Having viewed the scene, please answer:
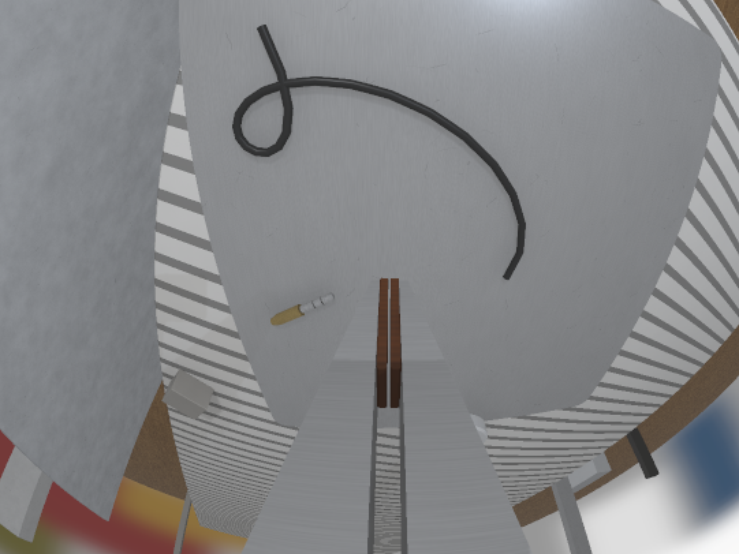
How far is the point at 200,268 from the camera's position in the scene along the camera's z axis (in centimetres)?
24.3

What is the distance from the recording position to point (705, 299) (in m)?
0.270

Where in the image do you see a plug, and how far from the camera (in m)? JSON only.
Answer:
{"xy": [301, 310], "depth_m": 0.255}

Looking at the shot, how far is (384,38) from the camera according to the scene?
153 millimetres

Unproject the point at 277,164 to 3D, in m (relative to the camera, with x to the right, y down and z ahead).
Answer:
(-0.058, -0.070, 0.197)

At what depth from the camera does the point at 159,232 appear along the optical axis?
224mm

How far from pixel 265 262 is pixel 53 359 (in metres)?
0.689

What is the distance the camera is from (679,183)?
0.190m

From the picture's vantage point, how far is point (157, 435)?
1.918m

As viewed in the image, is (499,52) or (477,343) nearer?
(499,52)

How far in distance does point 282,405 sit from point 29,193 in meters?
0.527

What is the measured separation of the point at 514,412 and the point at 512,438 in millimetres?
83

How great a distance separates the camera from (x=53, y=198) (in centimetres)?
39.5

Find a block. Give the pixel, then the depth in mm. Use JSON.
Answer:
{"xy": [187, 395], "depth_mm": 305}

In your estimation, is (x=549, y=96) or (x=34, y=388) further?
(x=34, y=388)

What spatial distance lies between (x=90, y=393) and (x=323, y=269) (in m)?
0.925

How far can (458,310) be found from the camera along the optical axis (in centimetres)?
26.6

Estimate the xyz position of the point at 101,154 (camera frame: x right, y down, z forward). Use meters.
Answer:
(-0.552, -0.242, 0.497)

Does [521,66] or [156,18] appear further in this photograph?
[156,18]
